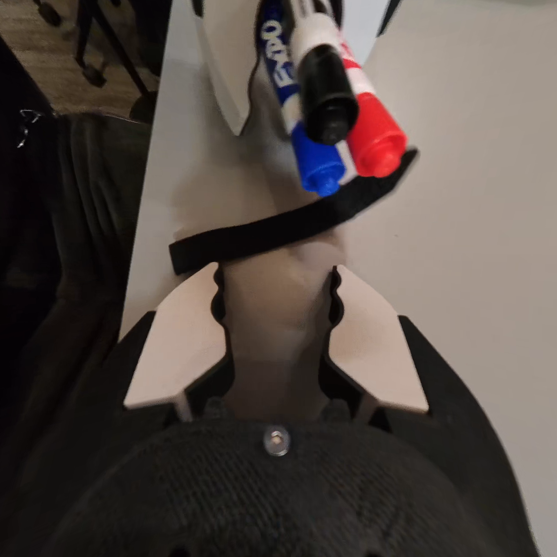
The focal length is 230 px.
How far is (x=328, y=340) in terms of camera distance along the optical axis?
81mm

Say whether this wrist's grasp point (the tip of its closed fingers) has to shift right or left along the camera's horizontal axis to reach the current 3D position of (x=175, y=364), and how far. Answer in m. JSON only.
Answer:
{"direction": "left", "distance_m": 0.031}

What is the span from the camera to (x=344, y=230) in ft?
0.501

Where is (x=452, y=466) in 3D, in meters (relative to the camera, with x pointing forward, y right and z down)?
(0.050, 0.037, 0.040)

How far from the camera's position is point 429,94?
0.171m

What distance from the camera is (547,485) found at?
12.7 cm

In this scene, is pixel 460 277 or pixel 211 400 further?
pixel 460 277

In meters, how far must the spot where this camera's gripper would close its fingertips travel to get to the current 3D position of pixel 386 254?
0.070

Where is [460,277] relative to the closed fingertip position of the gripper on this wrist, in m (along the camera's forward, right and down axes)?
(0.002, 0.115, 0.006)

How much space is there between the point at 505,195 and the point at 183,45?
25.5cm

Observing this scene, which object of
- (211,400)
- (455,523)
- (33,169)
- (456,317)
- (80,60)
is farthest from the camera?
(80,60)

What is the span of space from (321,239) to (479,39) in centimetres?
20.5

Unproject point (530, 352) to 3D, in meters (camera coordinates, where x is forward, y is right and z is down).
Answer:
(0.140, 0.151, 0.044)

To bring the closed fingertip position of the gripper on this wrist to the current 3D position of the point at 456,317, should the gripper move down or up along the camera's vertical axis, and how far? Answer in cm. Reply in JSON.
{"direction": "down", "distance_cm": 3.1}

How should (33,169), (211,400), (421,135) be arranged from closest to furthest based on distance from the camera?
(211,400), (421,135), (33,169)

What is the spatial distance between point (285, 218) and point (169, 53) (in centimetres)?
15.6

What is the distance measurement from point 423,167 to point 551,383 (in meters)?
0.152

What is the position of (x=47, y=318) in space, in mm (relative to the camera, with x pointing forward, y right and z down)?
(189, -187, 33)

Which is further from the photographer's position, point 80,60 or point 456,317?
point 80,60

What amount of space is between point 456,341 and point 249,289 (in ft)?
0.423

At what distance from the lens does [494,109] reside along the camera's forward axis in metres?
0.170

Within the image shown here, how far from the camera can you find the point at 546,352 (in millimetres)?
140

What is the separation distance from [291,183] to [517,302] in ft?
0.528

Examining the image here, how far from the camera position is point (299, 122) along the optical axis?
0.296 feet

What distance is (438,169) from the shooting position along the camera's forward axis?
161mm

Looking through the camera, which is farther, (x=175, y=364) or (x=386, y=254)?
(x=386, y=254)

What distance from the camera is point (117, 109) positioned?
3.164 feet
